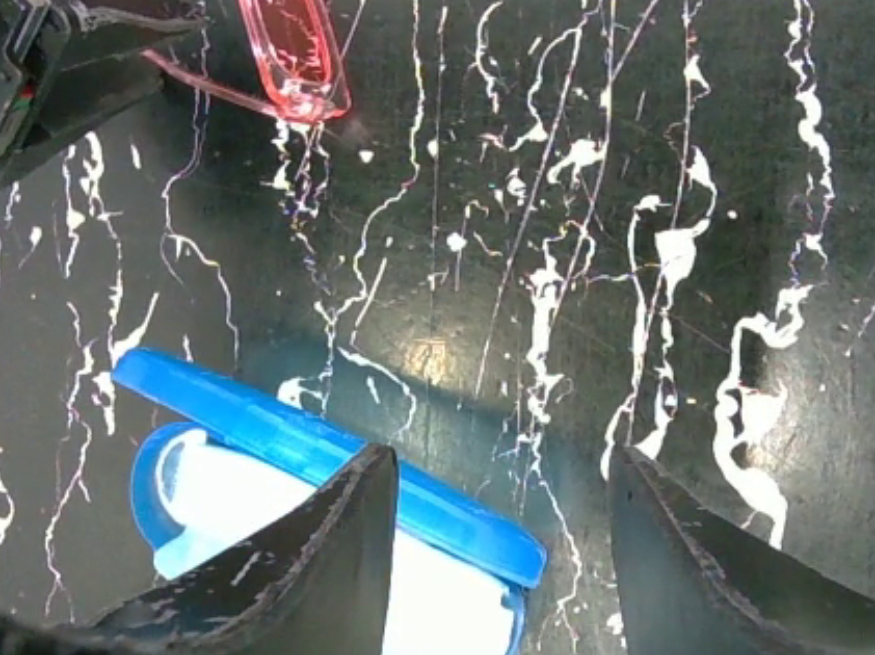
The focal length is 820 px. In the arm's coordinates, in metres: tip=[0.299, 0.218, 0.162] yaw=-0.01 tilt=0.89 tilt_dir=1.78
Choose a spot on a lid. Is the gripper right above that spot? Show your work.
Lid: pixel (244, 418)
Spot straight below the gripper: (615, 415)
Error right in the image ≈ -0.103 m
Error up in the image ≈ 0.003 m
Image right, in the arm's axes = (cos(yaw), sin(yaw)) = (cos(-0.01), sin(-0.01)) = (1.000, -0.010)
Image up, in the arm's axes = (-sin(yaw), cos(yaw)) = (0.010, 1.000)
Move = error right * image right + error up * image up = -0.103 * (1.000, -0.010) + 0.003 * (0.010, 1.000) = (-0.103, 0.004) m
New position = tip + move = (0.299, 0.218) + (-0.103, 0.004) = (0.196, 0.222) m
Distance to move = sqrt((-0.103)^2 + 0.004^2) = 0.103 m
Lined up (within 0.02 m)? 0.103 >= 0.02, so no
